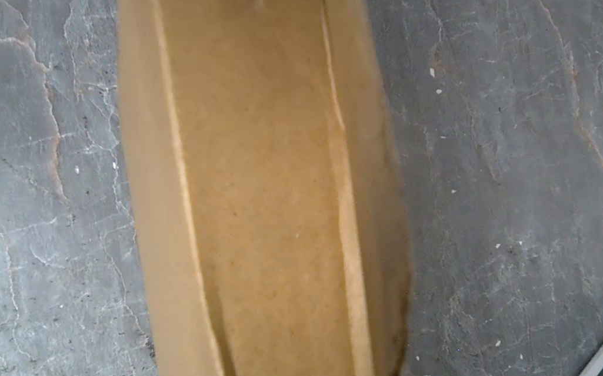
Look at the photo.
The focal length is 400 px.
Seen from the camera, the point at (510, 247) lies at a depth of 12.3 in.
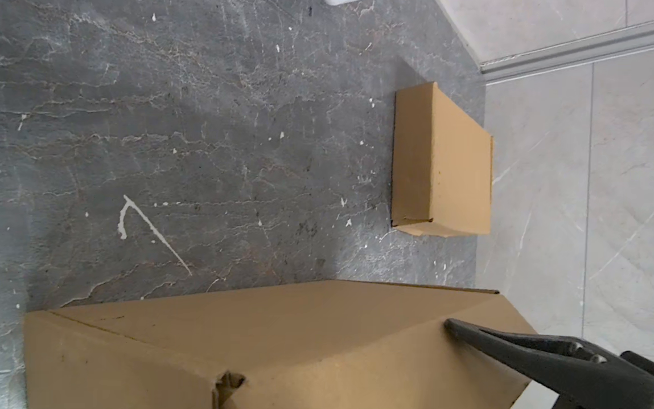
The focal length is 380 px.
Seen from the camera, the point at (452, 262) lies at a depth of 28.1 in.
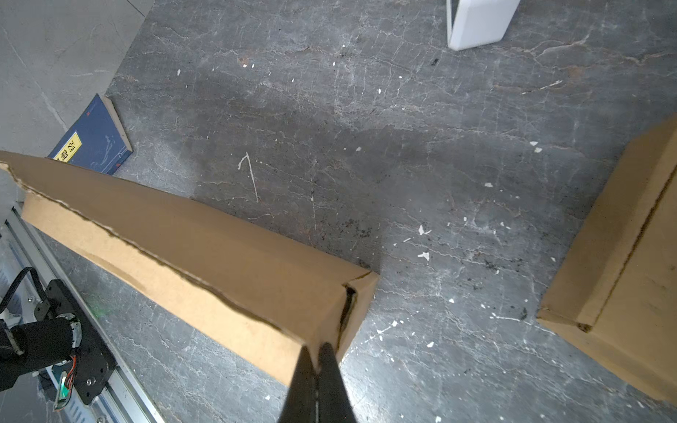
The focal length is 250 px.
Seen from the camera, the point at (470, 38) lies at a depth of 10.1 in.
